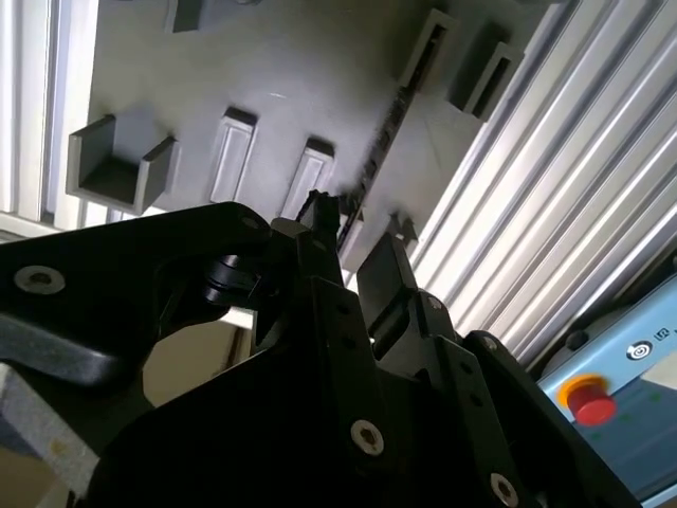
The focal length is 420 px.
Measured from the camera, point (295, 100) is 9 in away.
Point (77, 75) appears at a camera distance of 9 in.
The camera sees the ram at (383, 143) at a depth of 9 in.
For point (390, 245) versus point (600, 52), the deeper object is point (600, 52).
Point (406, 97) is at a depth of 8 in.
